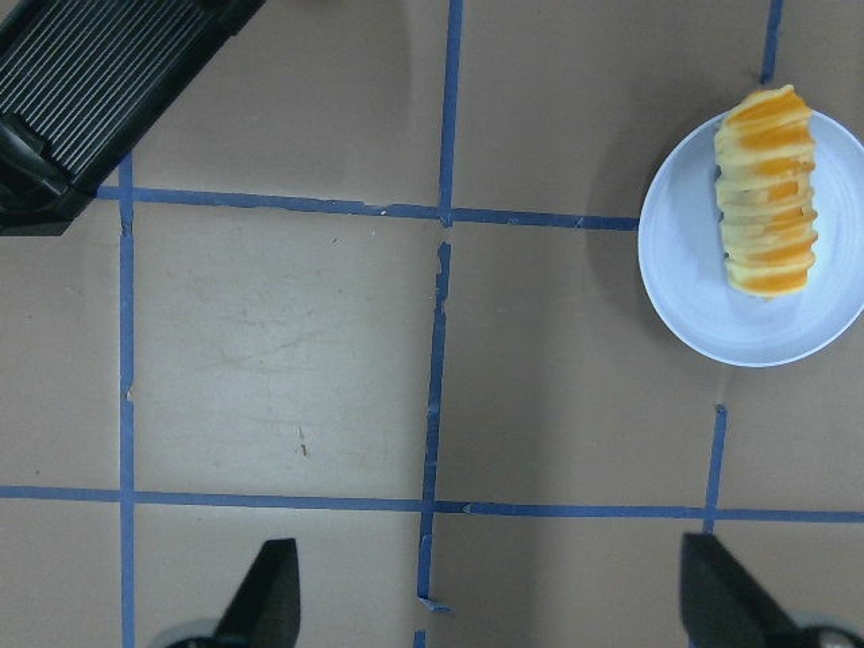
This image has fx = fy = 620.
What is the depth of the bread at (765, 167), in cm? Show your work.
Physical span ~ 14.8 cm
Opposite edges: (763, 91), (769, 298)
Apparent span = sqrt((769 - 763)**2 + (298 - 91)**2) = 207 px
Distance from the camera = focal length * physical span / apparent span = 620 * 14.8 / 207 = 44.3 cm
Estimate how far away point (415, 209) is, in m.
0.48
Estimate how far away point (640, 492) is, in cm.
52.5
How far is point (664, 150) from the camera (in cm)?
48.5
